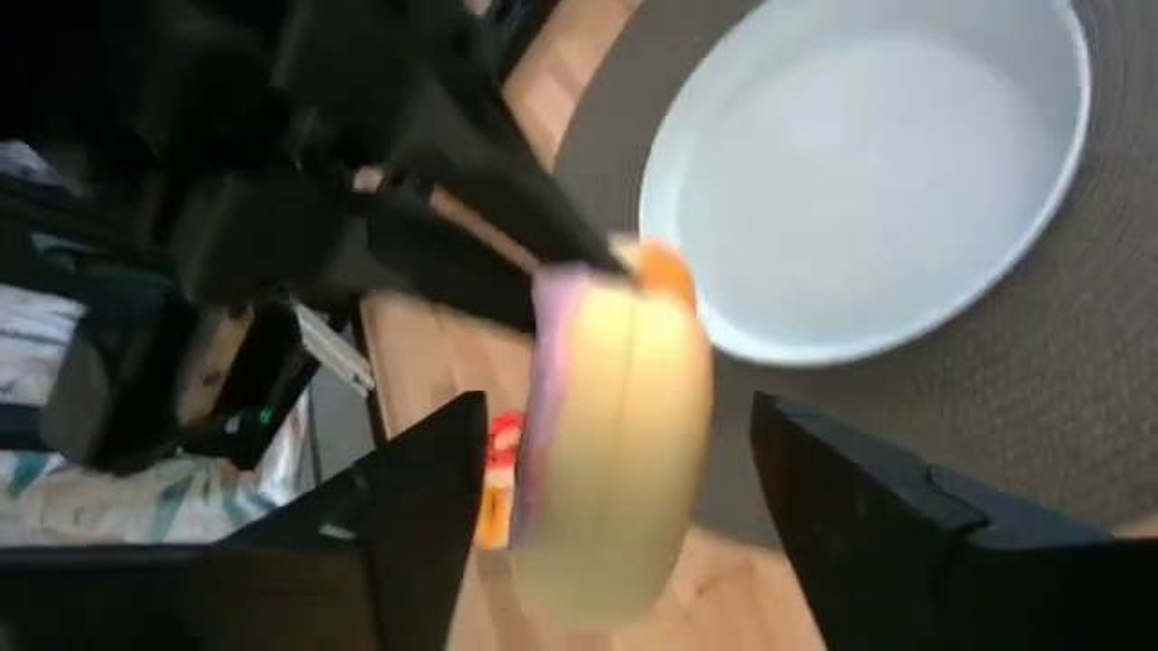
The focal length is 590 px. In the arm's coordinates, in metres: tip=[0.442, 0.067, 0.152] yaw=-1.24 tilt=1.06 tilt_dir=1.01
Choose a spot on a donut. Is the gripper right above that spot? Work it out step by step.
Donut: at (607, 434)
Spot straight below the gripper: (631, 422)
Error right in the picture ~ 0.011 m, after correcting for the viewing angle (in raw pixels, the point is left of the landing spot)
Error up in the picture ~ -0.006 m
Picture right, in the arm's axes = (cos(yaw), sin(yaw)) = (cos(-1.24), sin(-1.24)) = (0.325, -0.946)
Picture up, in the arm's axes = (-sin(yaw), cos(yaw)) = (0.946, 0.325)
Move = error right * picture right + error up * picture up = 0.011 * (0.325, -0.946) + (-0.006) * (0.946, 0.325) = (-0.002, -0.012) m
Goal = tip + move = (0.442, 0.067) + (-0.002, -0.012) = (0.440, 0.055) m
Length of the move = sqrt((-0.002)**2 + (-0.012)**2) = 0.012 m
Lined up (within 0.02 m)? 0.012 < 0.02, so yes
